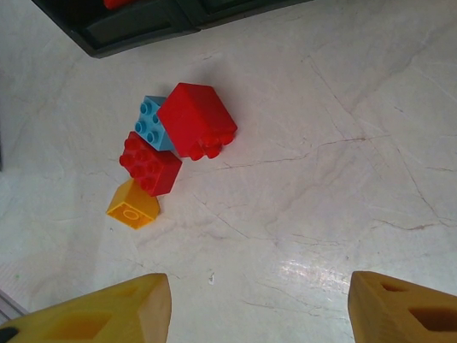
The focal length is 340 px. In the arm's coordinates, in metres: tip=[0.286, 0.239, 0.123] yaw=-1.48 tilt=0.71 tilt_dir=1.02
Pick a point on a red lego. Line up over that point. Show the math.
Red lego: pixel (198, 120)
Spot straight below the gripper: (373, 216)
Offset right in the image ~ -0.098 m
Offset up in the image ~ 0.056 m
Image right, in the arm's axes = (cos(yaw), sin(yaw)) = (cos(-1.48), sin(-1.48)) = (0.091, -0.996)
Image up, in the arm's axes = (-sin(yaw), cos(yaw)) = (0.996, 0.091)
Move = offset right * image right + offset up * image up = -0.098 * (0.091, -0.996) + 0.056 * (0.996, 0.091) = (0.047, 0.103) m
Goal = tip + move = (0.286, 0.239) + (0.047, 0.103) = (0.333, 0.342) m
Distance to move = sqrt(0.047**2 + 0.103**2) = 0.113 m
Lined up already (within 0.02 m)? 0.113 >= 0.02, so no
